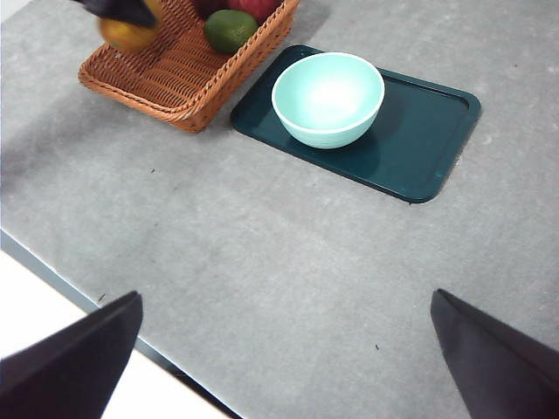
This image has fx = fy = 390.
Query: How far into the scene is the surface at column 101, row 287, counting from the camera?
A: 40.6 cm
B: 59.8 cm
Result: A
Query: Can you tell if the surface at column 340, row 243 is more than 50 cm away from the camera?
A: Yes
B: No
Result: B
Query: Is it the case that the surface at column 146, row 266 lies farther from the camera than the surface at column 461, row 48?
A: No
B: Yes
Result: A
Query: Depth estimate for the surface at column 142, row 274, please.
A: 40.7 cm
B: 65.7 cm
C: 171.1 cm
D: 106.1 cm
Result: A
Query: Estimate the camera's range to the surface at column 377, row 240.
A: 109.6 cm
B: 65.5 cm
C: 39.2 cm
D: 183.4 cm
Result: C
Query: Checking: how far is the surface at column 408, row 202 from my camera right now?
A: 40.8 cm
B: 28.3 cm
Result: A
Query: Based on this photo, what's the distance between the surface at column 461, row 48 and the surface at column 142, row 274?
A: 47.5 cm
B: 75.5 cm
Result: A
